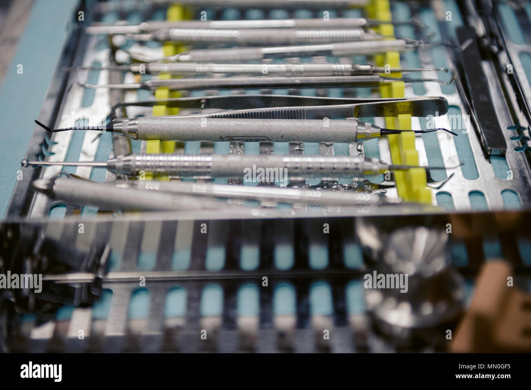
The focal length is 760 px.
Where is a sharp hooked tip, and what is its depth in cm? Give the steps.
Pixel: (74, 128)
Edges: (35, 122), (111, 128)
Apparent size = √((111 - 35)² + (128 - 122)²) = 76 px
Physical size ≈ 3.1 cm
Depth = focal length · physical size / apparent size = 760 · 3.1 / 76 = 31.0 cm
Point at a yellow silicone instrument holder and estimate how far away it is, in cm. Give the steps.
Pixel: (164, 91)
Edges: (150, 179), (179, 5)
Apparent size = √((179 - 150)² + (179 - 5)²) = 176 px
Physical size ≈ 7.7 cm
Depth = focal length · physical size / apparent size = 760 · 7.7 / 176 = 33.2 cm
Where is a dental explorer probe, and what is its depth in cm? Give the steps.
Pixel: (241, 166)
Edges: (21, 163), (442, 166)
Apparent size = √((442 - 21)² + (166 - 163)²) = 421 px
Physical size ≈ 16.6 cm
Depth = focal length · physical size / apparent size = 760 · 16.6 / 421 = 30.0 cm
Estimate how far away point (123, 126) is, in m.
0.311
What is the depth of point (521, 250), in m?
0.283
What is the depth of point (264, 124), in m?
0.308
